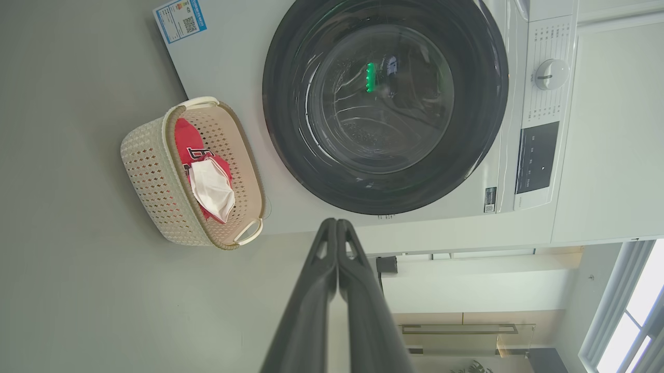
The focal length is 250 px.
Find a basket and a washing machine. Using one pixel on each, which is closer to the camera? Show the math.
Basket: at (148, 149), depth ≈ 39.1 cm
Washing machine: at (395, 96), depth ≈ 52.5 cm
Depths: 39.1 < 52.5
Answer: basket
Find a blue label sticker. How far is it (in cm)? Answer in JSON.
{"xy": [178, 14], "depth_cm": 48.0}
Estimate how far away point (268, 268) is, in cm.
88.4
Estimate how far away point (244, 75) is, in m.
0.515
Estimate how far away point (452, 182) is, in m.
0.520
